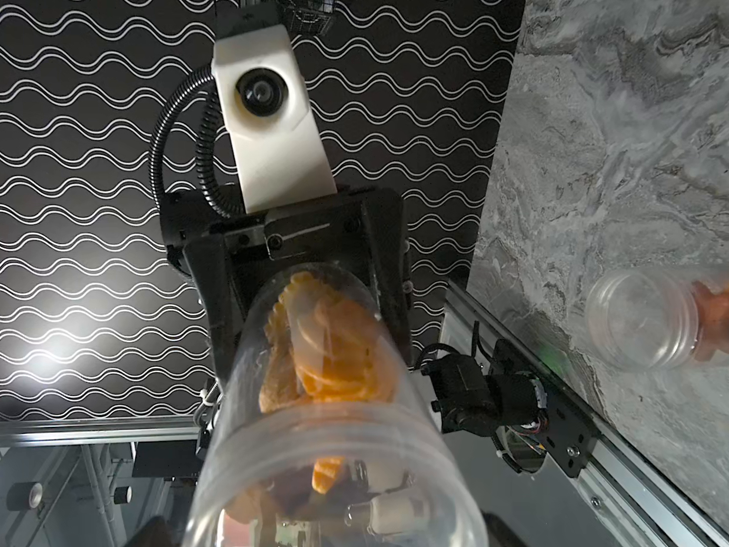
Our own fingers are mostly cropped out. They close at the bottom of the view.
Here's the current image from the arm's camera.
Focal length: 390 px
Input: In the direction the gripper is pointing, how far off is the jar near (665,318)?
Output: 145 millimetres
Input: Relative to the hand, does the jar near (665,318) fall on the left or right?
Output: right
